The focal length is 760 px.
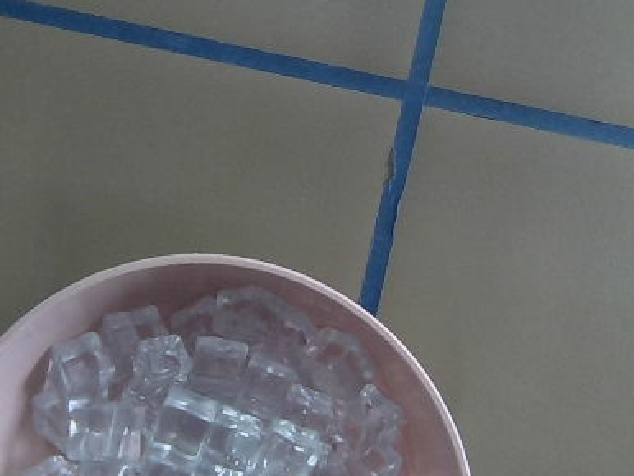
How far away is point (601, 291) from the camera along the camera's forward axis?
37.3 cm

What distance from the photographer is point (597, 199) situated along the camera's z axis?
14.75 inches

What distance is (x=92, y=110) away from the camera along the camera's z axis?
378 mm

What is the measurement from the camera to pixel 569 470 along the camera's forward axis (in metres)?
0.371

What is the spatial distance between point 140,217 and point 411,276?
13.7 cm

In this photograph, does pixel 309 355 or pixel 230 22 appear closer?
pixel 309 355

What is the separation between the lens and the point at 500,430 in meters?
0.372

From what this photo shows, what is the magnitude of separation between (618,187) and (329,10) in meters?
0.168

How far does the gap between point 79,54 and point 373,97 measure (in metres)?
0.148

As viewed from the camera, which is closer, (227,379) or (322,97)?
(227,379)

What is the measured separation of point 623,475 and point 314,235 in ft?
0.627

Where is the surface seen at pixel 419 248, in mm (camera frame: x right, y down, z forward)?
(51, 5, 375)

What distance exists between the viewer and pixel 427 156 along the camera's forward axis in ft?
1.234

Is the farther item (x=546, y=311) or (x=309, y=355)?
(x=546, y=311)

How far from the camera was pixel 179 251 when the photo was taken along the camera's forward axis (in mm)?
376

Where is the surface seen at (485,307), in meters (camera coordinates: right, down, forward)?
(0.083, 0.034, 0.374)

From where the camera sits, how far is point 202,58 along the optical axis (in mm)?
379

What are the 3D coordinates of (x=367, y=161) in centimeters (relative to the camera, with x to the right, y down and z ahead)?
(2.5, -3.8, 37.6)

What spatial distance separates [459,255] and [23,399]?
21.0 centimetres

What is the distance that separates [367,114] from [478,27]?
2.77 inches

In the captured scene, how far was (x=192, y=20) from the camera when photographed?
1.244 feet
